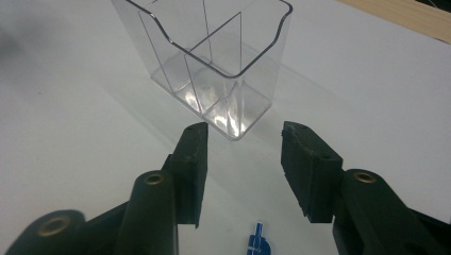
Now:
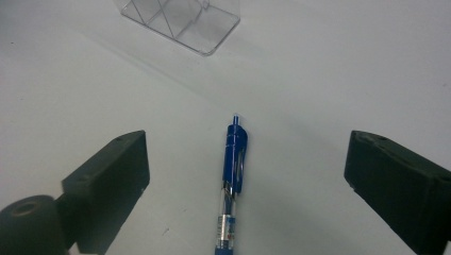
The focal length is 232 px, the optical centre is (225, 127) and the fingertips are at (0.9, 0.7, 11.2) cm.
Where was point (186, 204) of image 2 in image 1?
out of view
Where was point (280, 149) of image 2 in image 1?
out of view
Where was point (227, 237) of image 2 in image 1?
out of view
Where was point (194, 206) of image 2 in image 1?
out of view
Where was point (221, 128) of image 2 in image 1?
[242, 232]
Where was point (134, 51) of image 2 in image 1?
[158, 122]
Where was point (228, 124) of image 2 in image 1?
[250, 231]
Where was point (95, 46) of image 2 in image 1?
[119, 109]
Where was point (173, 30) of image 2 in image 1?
[202, 104]
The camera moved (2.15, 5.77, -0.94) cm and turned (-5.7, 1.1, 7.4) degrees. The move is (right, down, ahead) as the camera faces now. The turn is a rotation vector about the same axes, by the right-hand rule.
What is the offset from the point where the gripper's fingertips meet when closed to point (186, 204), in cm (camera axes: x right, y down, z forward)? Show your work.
In image 1: out of view, so can't triangulate
Depth ≈ 16.6 cm
Right of the camera = (x - centre x) × depth / focal length = (186 - 225) × 16.6 / 232 = -2.8 cm
Down from the camera = (y - centre y) × depth / focal length = (204 - 127) × 16.6 / 232 = 5.5 cm
Offset = (right, down, depth) - fingertips = (-2.8, 5.5, 16.6) - (0.9, 0.7, 11.2) = (-3.7, 4.8, 5.4) cm
Would closing now pinch that exact spot? no
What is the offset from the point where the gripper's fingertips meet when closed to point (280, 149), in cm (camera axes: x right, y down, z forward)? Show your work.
In image 1: out of view, so can't triangulate
Depth ≈ 17.6 cm
Right of the camera = (x - centre x) × depth / focal length = (280 - 225) × 17.6 / 232 = 4.2 cm
Down from the camera = (y - centre y) × depth / focal length = (149 - 127) × 17.6 / 232 = 1.7 cm
Offset = (right, down, depth) - fingertips = (4.2, 1.7, 17.6) - (0.9, 0.7, 11.2) = (3.3, 1.0, 6.4) cm
Would closing now pinch that exact spot? no
